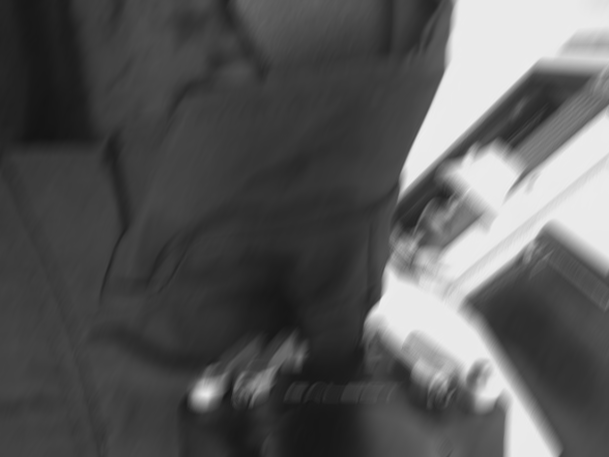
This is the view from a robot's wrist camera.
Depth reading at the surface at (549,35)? 3.16 meters
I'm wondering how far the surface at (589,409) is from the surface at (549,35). 3.01 meters
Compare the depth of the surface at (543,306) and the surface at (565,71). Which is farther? the surface at (565,71)
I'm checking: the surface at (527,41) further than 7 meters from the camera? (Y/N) N
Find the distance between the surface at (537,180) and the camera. 2.29 meters
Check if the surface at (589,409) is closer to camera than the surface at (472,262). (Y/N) Y
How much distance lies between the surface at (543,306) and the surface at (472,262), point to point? 0.64 meters
